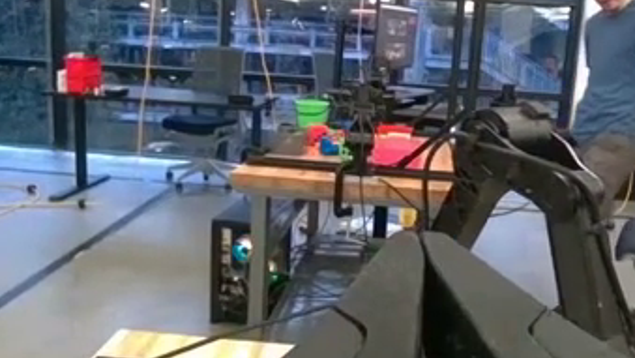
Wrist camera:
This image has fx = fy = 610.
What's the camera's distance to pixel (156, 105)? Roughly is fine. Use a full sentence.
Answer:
Pixel (156, 105) is at a depth of 16 ft.
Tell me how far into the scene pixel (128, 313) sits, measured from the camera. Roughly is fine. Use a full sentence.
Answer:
The camera sees pixel (128, 313) at a depth of 9 ft.
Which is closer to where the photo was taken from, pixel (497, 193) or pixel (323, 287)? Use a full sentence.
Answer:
In this photo, of pixel (497, 193) and pixel (323, 287), the one closer to the camera is pixel (497, 193).
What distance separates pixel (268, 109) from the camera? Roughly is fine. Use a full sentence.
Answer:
The z-distance from the camera to pixel (268, 109) is 15 ft.
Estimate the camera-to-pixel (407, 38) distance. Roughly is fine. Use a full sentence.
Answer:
The camera sees pixel (407, 38) at a depth of 11 ft.
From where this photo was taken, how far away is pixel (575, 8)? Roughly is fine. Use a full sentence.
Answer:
The range from the camera to pixel (575, 8) is 15 ft.
